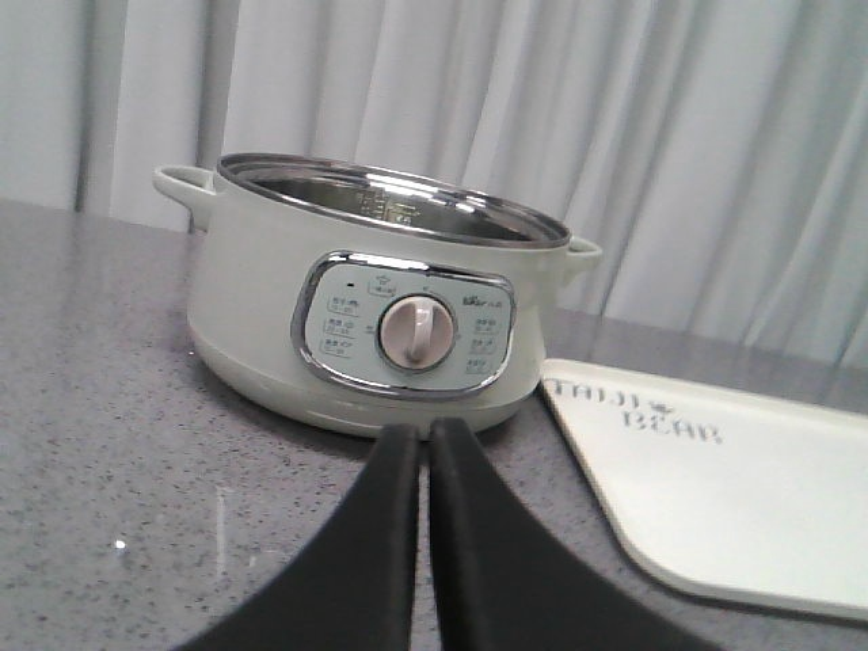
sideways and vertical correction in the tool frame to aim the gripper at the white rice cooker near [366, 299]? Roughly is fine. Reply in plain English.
The sideways and vertical offset from the gripper's axis to the white rice cooker near [366, 299] is 2 centimetres left and 6 centimetres down.

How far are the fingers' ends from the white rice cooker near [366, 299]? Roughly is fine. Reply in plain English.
The separation between the fingertips and the white rice cooker near [366, 299] measures 23 centimetres.

